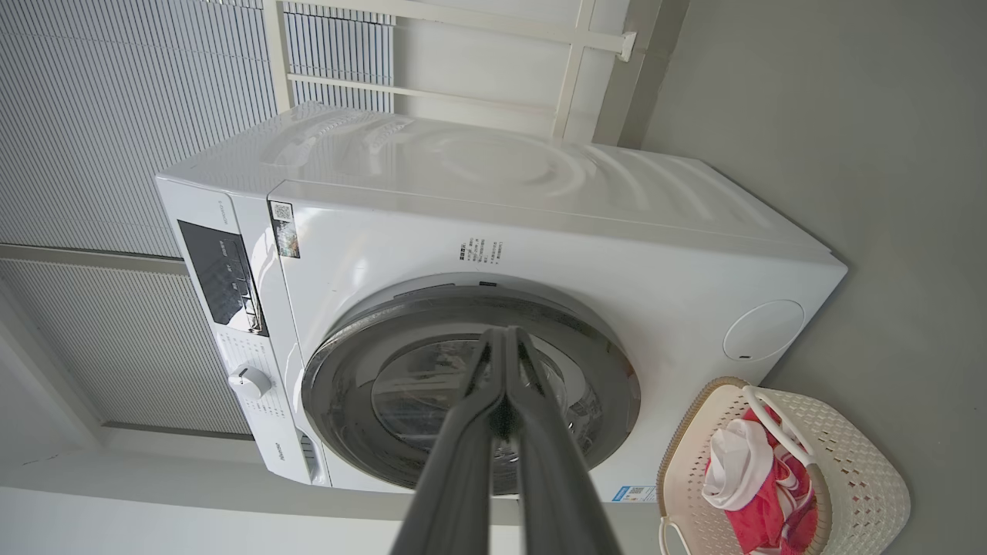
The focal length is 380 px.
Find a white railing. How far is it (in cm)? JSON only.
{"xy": [577, 35], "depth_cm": 103.2}
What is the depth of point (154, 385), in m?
1.803
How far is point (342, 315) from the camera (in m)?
0.473
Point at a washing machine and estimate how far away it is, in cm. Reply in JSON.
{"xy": [385, 232], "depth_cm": 42.1}
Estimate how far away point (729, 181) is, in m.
0.661
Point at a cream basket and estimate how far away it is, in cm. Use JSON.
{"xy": [861, 492], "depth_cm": 34.6}
